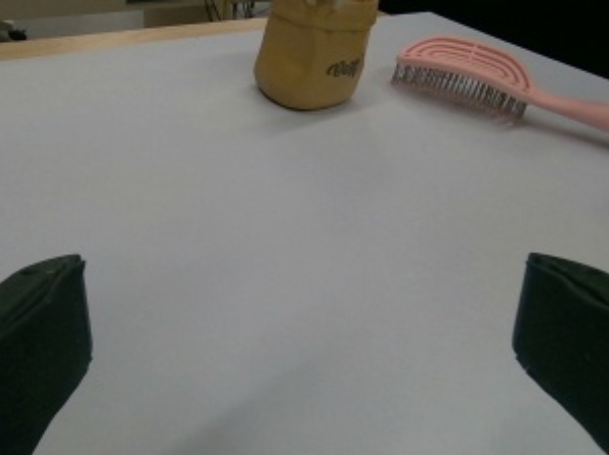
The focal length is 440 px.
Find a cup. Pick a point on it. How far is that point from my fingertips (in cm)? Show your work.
Where the fingertips would meet: at (292, 272), depth ≈ 11.4 cm
Cup: at (316, 55), depth ≈ 30.5 cm
Forward = object depth - fingertip depth = 30.5 - 11.4 = 19.1 cm
Right of the fingertips ≈ 3.3 cm
Down from the fingertips ≈ -13.8 cm
Straight-line distance = √(forward² + right² + down²) = √(19.1² + 3.3² + (-13.8)²) = 23.8 cm
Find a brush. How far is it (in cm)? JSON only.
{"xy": [474, 69], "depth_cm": 36.7}
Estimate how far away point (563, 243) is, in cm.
25.2
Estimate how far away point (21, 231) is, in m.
0.204
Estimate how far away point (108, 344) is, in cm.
16.6
